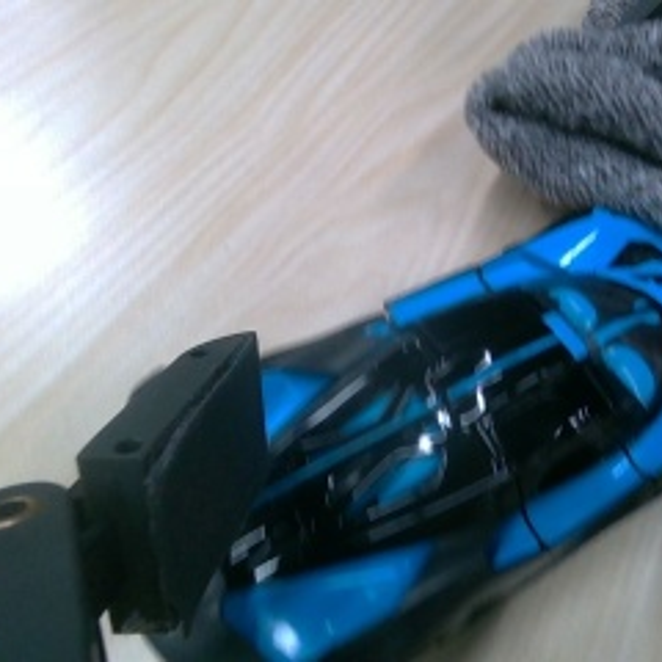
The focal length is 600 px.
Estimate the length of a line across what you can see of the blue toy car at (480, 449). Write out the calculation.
Actual size: about 6.3 cm
Endpoints: (386, 303), (551, 558)
Size in the image = sqrt((551 - 386)^2 + (558 - 303)^2) = 304 px
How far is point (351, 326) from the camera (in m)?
0.132
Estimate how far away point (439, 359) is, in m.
0.120
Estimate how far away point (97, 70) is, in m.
0.229
